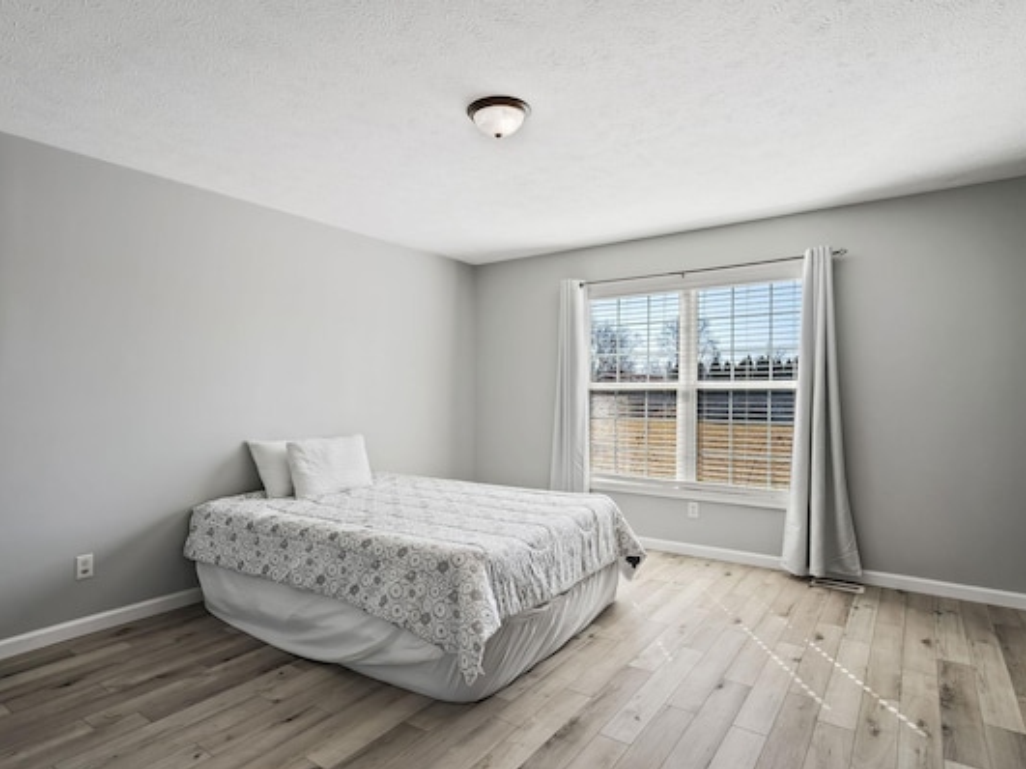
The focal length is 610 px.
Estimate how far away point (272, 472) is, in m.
3.74
